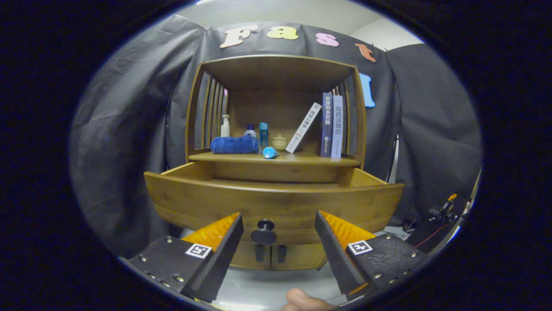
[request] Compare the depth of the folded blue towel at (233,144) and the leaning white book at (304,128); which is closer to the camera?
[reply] Looks like the folded blue towel.
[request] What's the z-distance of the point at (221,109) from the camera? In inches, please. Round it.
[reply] 23 in from the camera.
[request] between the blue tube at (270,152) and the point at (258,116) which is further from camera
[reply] My answer is the point at (258,116).
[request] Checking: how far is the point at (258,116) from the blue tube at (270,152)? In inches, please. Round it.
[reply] I'd say 16 in.
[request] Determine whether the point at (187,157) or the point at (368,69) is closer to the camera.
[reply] The nearer one is the point at (187,157).
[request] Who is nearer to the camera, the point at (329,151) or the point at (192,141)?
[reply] The closer one is the point at (192,141).
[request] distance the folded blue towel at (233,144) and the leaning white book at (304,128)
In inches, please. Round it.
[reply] My estimate is 11 in.
